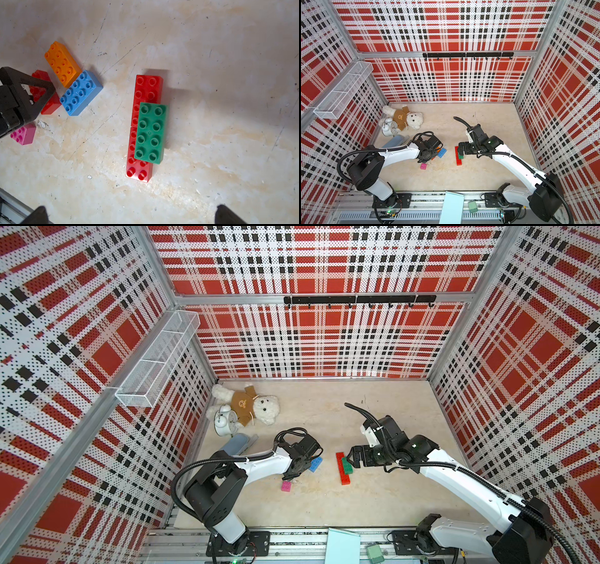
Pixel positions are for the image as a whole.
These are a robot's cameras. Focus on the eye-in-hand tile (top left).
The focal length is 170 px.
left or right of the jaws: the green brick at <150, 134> Right
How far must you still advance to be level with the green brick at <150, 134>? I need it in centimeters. Roughly 11.2 cm
